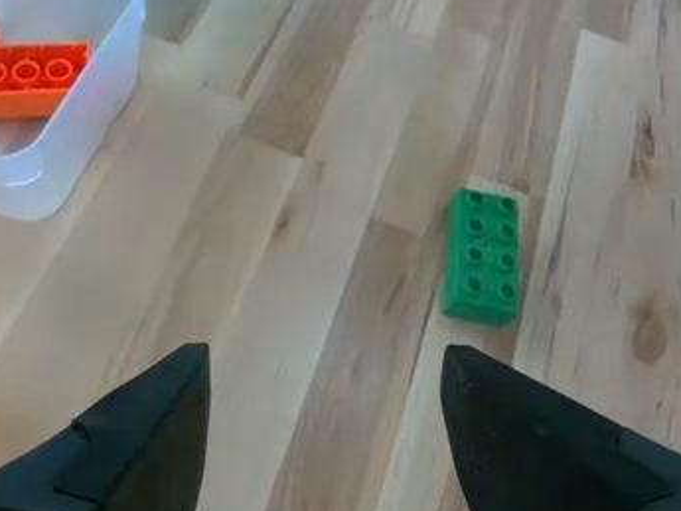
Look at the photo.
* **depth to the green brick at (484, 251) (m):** 0.31
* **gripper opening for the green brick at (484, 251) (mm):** 38
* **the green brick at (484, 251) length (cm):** 7
